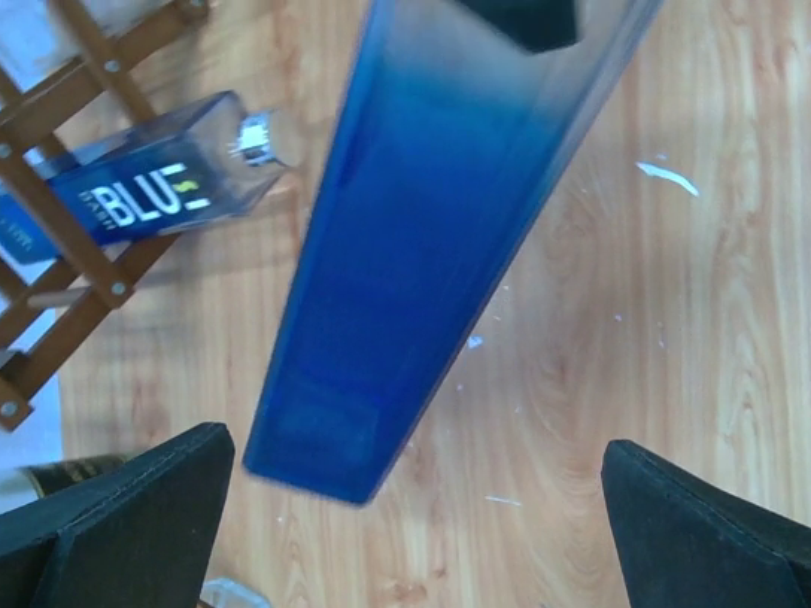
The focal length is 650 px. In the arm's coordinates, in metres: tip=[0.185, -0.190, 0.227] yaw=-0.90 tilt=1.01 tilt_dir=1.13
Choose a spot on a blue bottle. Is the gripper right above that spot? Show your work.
Blue bottle: at (470, 108)
Spot straight below the gripper: (665, 402)
Error right in the image ≈ 0.006 m, ignoring height (the point only appears left of the landing spot because of the viewpoint)
Error up in the image ≈ 0.080 m
Image right, in the arm's axes = (cos(yaw), sin(yaw)) = (cos(-0.90), sin(-0.90)) = (0.622, -0.783)
Image up, in the arm's axes = (-sin(yaw), cos(yaw)) = (0.783, 0.622)
Move = error right · image right + error up · image up = 0.006 · (0.622, -0.783) + 0.080 · (0.783, 0.622) = (0.066, 0.045) m
New position = tip + move = (0.185, -0.190) + (0.066, 0.045) = (0.251, -0.145) m
Length of the move = √(0.066² + 0.045²) = 0.080 m
Lined up (within 0.02 m)? 0.080 ≥ 0.02, so no
